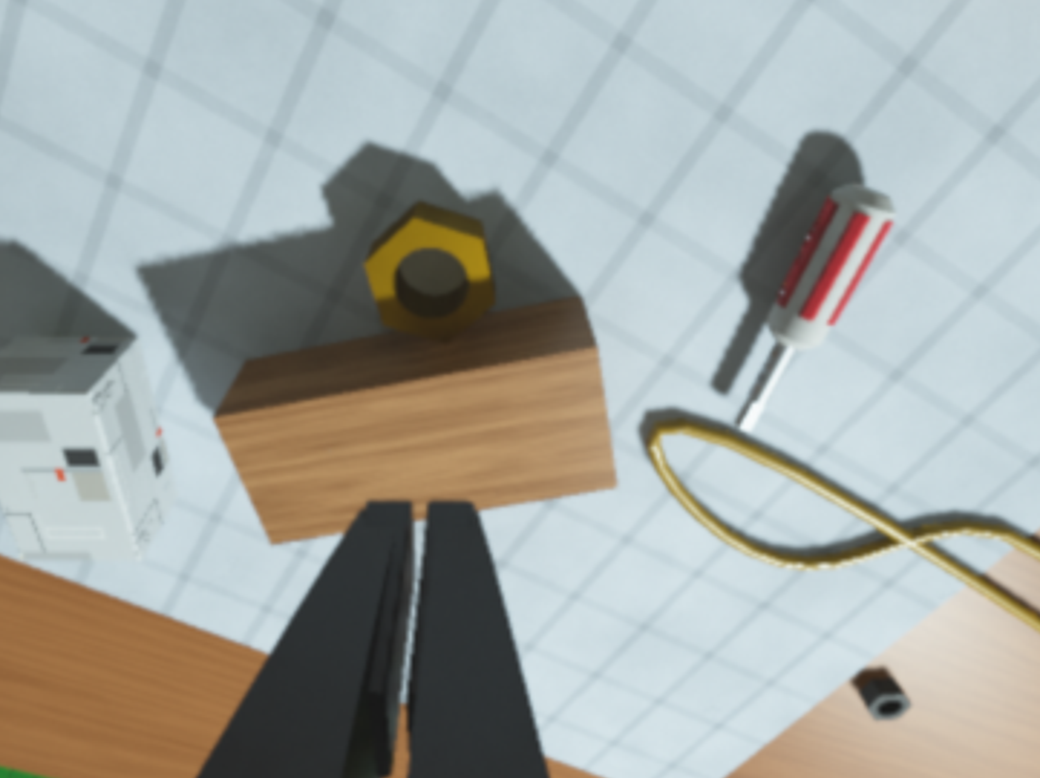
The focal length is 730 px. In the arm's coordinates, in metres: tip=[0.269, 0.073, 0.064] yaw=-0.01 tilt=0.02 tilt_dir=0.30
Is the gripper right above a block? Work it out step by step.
Block: at (422, 422)
Spot straight below the gripper: (446, 286)
Gap right in the image ≈ -0.006 m
Gap up in the image ≈ -0.025 m
Image right, in the arm's axes = (cos(yaw), sin(yaw)) = (cos(-0.01), sin(-0.01)) = (1.000, -0.010)
Image up, in the arm's axes = (-sin(yaw), cos(yaw)) = (0.010, 1.000)
Move = gap right × image right + gap up × image up = -0.006 × (1.000, -0.010) + (-0.025) × (0.010, 1.000) = (-0.006, -0.025) m
Goal = tip + move = (0.269, 0.073) + (-0.006, -0.025) = (0.263, 0.048) m
Length of the move = √((-0.006)² + (-0.025)²) = 0.026 m
Lined up (within 0.02 m)? 0.026 ≥ 0.02, so no
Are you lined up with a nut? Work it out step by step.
Nut: at (422, 306)
Spot straight below the gripper: (446, 286)
Gap right in the image ≈ -0.006 m
Gap up in the image ≈ -0.002 m
Image right, in the arm's axes = (cos(yaw), sin(yaw)) = (cos(-0.01), sin(-0.01)) = (1.000, -0.010)
Image up, in the arm's axes = (-sin(yaw), cos(yaw)) = (0.010, 1.000)
Move = gap right × image right + gap up × image up = -0.006 × (1.000, -0.010) + (-0.002) × (0.010, 1.000) = (-0.006, -0.002) m
Goal = tip + move = (0.269, 0.073) + (-0.006, -0.002) = (0.263, 0.071) m
Length of the move = √((-0.006)² + (-0.002)²) = 0.006 m
Lined up (within 0.02 m)? 0.006 < 0.02, so yes
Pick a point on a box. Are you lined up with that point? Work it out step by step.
Box: at (73, 445)
Spot straight below the gripper: (446, 286)
Gap right in the image ≈ -0.103 m
Gap up in the image ≈ -0.033 m
Image right, in the arm's axes = (cos(yaw), sin(yaw)) = (cos(-0.01), sin(-0.01)) = (1.000, -0.010)
Image up, in the arm's axes = (-sin(yaw), cos(yaw)) = (0.010, 1.000)
Move = gap right × image right + gap up × image up = -0.103 × (1.000, -0.010) + (-0.033) × (0.010, 1.000) = (-0.103, -0.032) m
Goal = tip + move = (0.269, 0.073) + (-0.103, -0.032) = (0.166, 0.041) m
Length of the move = √((-0.103)² + (-0.032)²) = 0.108 m
Lined up (within 0.02 m)? 0.108 ≥ 0.02, so no
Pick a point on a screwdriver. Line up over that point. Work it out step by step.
Screwdriver: at (819, 283)
Spot straight below the gripper: (446, 286)
Gap right in the image ≈ 0.102 m
Gap up in the image ≈ 0.008 m
Image right, in the arm's axes = (cos(yaw), sin(yaw)) = (cos(-0.01), sin(-0.01)) = (1.000, -0.010)
Image up, in the arm's axes = (-sin(yaw), cos(yaw)) = (0.010, 1.000)
Move = gap right × image right + gap up × image up = 0.102 × (1.000, -0.010) + 0.008 × (0.010, 1.000) = (0.102, 0.007) m
Goal = tip + move = (0.269, 0.073) + (0.102, 0.007) = (0.371, 0.080) m
Length of the move = √(0.102² + 0.007²) = 0.102 m
Lined up to begin with (within 0.02 m)? 0.102 ≥ 0.02, so no
